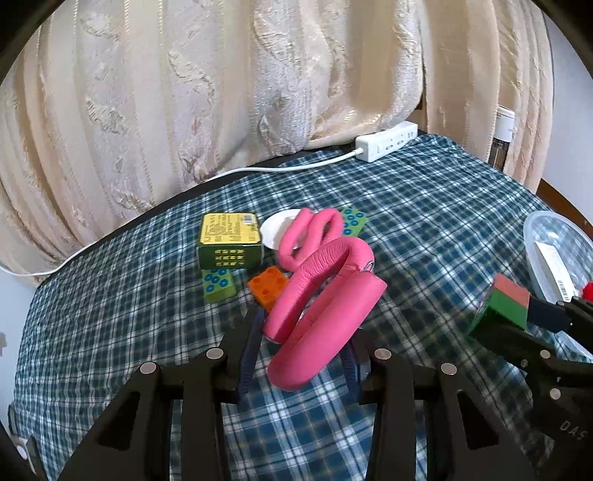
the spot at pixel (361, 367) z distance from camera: 3 inches
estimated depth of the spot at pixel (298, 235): 8 inches
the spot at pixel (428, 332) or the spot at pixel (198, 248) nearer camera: the spot at pixel (428, 332)
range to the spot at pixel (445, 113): 17 inches
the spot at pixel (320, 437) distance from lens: 5 inches
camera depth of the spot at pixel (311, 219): 9 inches
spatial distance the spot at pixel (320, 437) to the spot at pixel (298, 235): 7 inches
